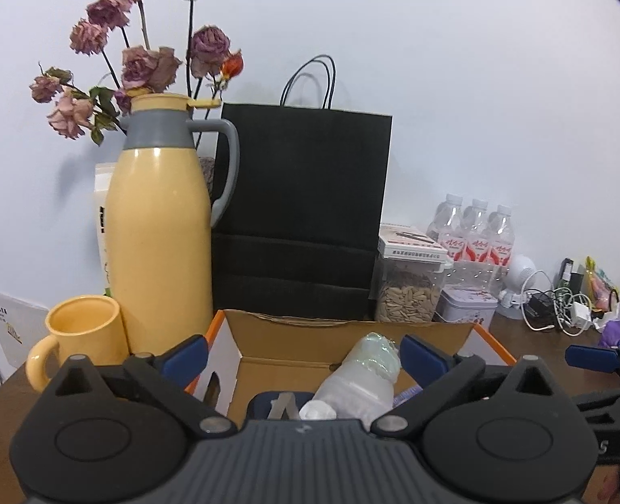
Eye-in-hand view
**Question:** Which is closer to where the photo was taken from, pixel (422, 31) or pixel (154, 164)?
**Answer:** Pixel (154, 164).

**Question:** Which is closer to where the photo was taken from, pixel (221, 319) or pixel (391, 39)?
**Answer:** Pixel (221, 319).

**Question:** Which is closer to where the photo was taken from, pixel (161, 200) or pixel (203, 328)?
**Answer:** Pixel (161, 200).

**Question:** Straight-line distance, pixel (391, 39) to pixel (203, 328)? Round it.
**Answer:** 23 in.

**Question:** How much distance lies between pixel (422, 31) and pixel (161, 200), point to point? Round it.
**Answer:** 22 in.

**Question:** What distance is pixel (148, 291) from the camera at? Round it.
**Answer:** 12 in.

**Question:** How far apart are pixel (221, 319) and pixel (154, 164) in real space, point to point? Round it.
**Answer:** 7 in.

